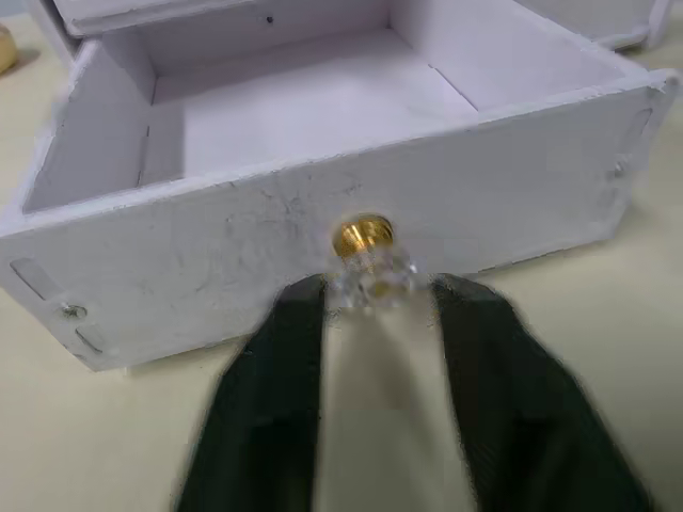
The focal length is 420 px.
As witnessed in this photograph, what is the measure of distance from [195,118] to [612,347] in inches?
7.40

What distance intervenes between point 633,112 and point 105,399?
15.6cm

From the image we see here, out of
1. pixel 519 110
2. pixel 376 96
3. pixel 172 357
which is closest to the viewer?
pixel 519 110

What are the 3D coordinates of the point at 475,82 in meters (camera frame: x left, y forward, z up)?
(-0.055, 0.168, 0.068)

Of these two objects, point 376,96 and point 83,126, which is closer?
point 83,126

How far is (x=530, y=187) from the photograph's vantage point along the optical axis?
0.10m

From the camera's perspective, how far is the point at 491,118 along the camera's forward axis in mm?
88

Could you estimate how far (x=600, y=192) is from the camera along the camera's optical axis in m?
0.12

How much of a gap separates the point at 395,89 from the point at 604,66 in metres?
0.10

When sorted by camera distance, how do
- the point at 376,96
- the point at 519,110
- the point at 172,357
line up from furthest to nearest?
the point at 376,96 > the point at 172,357 > the point at 519,110

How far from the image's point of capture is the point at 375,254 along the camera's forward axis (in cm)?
9.5

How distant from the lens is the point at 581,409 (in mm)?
61

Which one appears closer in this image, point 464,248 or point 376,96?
point 464,248

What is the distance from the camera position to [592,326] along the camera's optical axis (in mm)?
114

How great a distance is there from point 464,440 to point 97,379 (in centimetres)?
10.5

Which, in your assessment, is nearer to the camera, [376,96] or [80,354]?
[80,354]

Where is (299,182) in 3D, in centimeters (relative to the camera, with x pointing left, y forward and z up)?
(0.8, 8.9, 1.4)

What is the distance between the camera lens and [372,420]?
99 millimetres

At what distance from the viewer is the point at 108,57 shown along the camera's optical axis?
17.1cm

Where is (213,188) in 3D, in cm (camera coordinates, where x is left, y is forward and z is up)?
(2.7, 9.0, 1.3)

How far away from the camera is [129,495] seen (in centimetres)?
9.8

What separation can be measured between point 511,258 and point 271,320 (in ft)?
0.26

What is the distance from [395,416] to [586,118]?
0.08m
